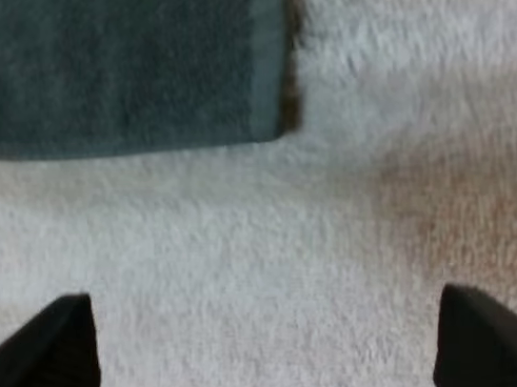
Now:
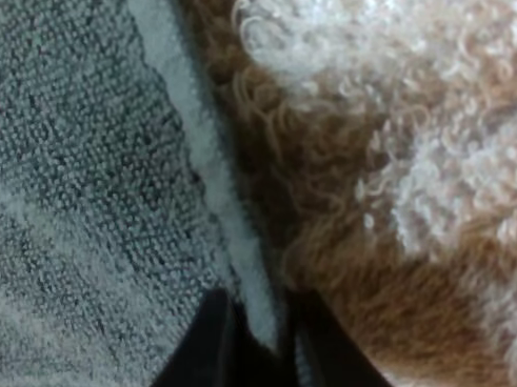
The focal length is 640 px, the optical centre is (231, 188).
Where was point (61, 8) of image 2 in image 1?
out of view
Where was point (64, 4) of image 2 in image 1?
out of view
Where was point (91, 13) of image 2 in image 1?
out of view
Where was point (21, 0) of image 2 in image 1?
out of view
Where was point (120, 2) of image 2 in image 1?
out of view
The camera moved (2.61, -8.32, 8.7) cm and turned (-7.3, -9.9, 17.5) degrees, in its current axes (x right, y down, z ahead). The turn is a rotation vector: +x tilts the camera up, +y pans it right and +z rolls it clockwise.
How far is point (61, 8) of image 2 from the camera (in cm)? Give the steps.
Same point in image 1: out of view, so can't triangulate
Depth ≈ 11.5 cm
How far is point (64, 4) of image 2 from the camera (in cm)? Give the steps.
Same point in image 1: out of view, so can't triangulate
Depth ≈ 11.5 cm
